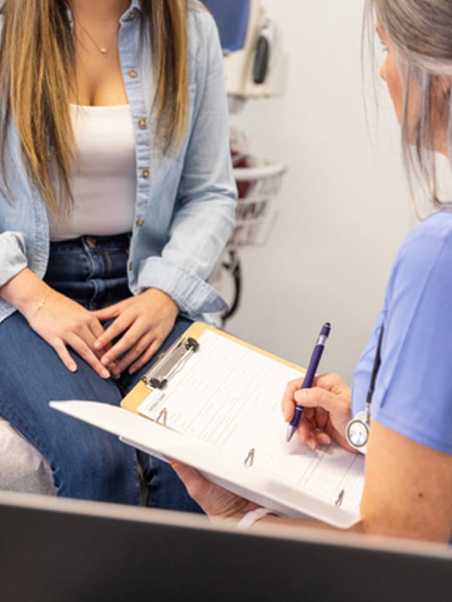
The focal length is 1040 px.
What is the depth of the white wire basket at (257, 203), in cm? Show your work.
Edges: (258, 158), (236, 250)
True size ~ 19.0 cm
Size in the image = sqrt((258 - 236)**2 + (250 - 158)**2) = 95 px
Depth = focal length * true size / size in the image = 1040 * 19.0 / 95 = 208.0 cm
